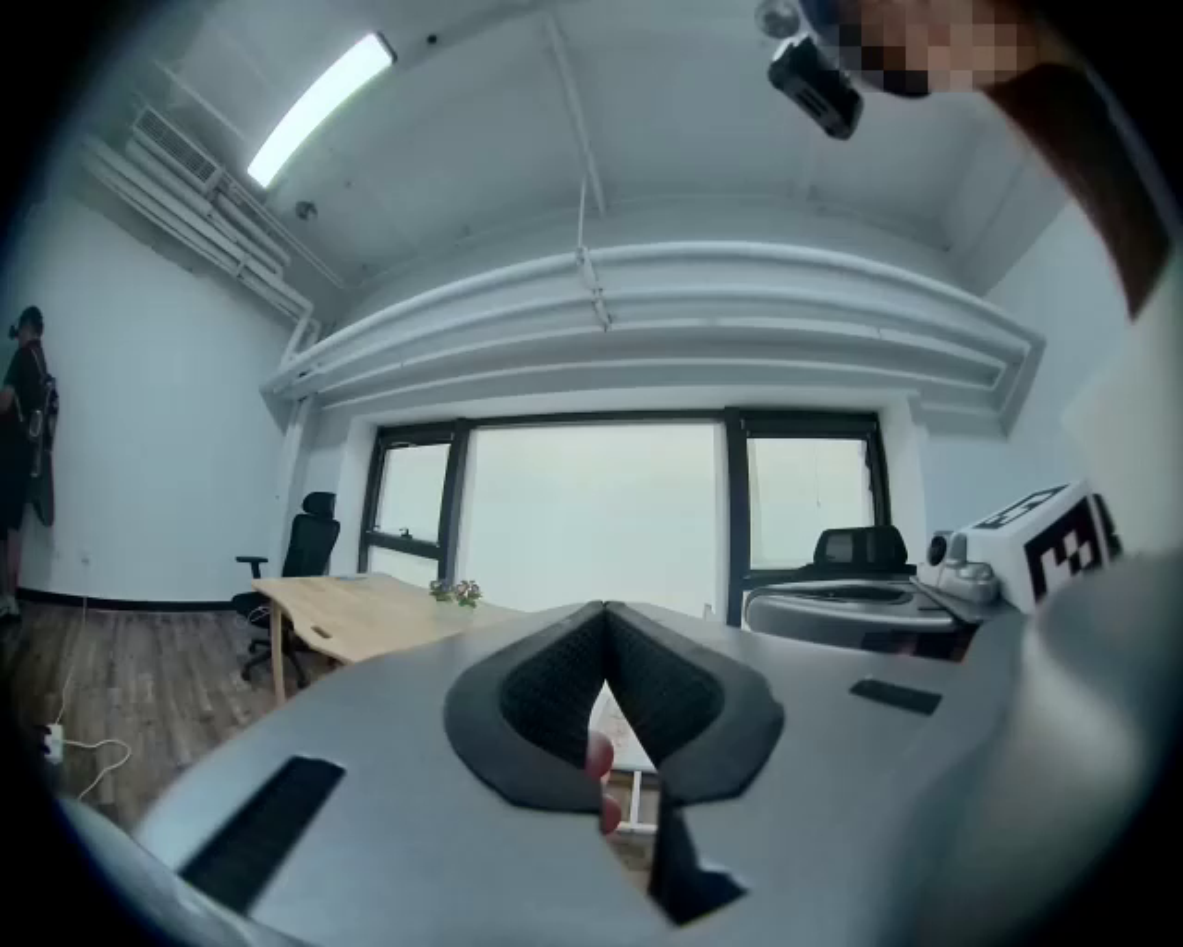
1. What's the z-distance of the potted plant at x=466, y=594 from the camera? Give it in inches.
about 36.7 inches
